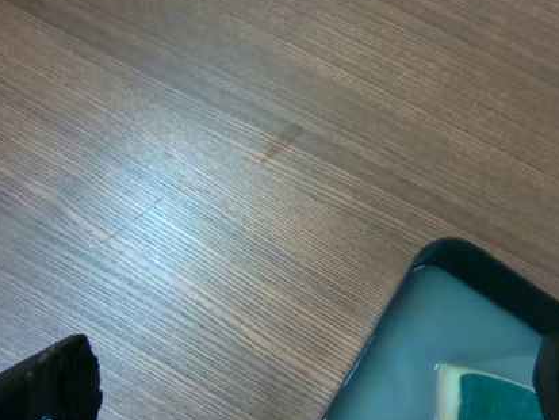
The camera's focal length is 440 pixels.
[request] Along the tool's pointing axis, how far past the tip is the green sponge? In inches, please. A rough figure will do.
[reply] 3 in
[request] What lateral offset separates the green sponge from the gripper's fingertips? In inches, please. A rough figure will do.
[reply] right: 4 in
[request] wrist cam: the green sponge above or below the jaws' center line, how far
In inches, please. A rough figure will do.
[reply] down: 5 in
